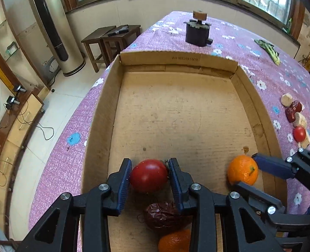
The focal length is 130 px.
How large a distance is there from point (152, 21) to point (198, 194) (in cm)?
146.6

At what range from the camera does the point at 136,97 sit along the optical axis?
0.174 meters

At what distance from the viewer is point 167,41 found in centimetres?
26.7

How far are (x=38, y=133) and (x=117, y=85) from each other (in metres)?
1.509

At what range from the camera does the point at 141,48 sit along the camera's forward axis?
0.817ft

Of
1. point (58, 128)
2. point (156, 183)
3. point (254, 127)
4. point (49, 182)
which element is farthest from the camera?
point (58, 128)

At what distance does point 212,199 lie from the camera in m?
0.065

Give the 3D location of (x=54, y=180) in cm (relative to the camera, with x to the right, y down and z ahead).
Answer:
(-12.7, 6.9, 12.2)

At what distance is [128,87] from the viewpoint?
0.184 m

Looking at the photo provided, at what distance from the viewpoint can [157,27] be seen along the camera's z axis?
31.6 cm

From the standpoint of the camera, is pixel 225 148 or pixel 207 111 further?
pixel 207 111

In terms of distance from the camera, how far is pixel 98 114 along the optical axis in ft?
0.402

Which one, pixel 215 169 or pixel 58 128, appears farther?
pixel 58 128

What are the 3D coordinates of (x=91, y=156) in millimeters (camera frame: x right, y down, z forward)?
(-55, 27, 104)

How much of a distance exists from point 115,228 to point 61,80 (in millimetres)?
1983

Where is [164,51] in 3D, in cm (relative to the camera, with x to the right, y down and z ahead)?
(1.6, -11.1, 17.3)

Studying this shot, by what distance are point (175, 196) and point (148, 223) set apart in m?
0.034

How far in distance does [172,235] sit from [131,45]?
0.347m

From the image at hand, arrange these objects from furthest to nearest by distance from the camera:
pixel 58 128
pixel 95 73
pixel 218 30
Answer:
1. pixel 95 73
2. pixel 58 128
3. pixel 218 30

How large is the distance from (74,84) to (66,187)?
1.633 metres

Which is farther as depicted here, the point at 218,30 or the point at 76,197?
the point at 218,30

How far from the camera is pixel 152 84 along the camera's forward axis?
0.186 meters

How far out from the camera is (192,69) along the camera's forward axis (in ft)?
0.649
